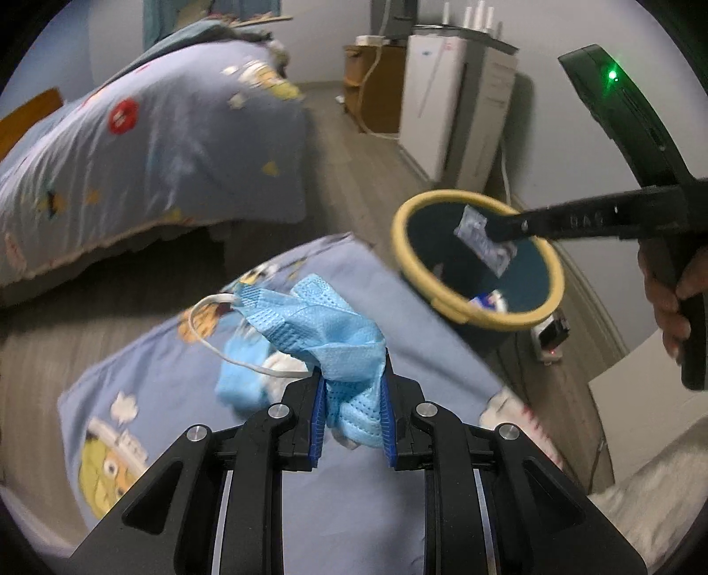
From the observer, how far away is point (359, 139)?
1.198 m

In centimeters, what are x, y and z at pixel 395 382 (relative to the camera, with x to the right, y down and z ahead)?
(1.5, 3.4, 9.6)

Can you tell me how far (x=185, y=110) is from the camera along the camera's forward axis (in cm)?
32.3

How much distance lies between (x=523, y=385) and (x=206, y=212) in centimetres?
72.4

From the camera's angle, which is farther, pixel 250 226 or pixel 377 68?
pixel 377 68

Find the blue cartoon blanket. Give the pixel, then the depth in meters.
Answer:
(177, 375), 0.244 meters

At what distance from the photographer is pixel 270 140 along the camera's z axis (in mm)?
393

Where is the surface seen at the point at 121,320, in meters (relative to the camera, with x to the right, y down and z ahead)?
(-0.623, 0.076, 0.526)

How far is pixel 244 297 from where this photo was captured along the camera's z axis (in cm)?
11.3

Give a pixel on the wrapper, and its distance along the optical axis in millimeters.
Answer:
(484, 240), 187 millimeters

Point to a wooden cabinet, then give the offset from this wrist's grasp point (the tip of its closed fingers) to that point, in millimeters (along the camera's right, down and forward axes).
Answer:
[375, 88], offset (106, -1033, 930)

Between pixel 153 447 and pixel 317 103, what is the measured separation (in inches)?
88.27

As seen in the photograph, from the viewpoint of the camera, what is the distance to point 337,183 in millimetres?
910

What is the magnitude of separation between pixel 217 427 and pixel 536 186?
3.242 feet

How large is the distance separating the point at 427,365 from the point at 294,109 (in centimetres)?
43.2

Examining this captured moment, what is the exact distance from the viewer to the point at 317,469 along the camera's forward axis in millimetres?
202

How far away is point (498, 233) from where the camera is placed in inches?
6.78

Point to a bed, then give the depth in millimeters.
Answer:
(155,145), 341 millimeters

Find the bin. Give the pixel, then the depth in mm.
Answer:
(398, 229), 340 mm

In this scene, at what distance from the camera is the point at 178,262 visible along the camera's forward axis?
651 mm

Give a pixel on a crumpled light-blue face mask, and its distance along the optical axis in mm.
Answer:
(327, 326), 114 mm

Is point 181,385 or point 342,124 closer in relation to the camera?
point 181,385

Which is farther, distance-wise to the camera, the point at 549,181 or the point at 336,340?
the point at 549,181
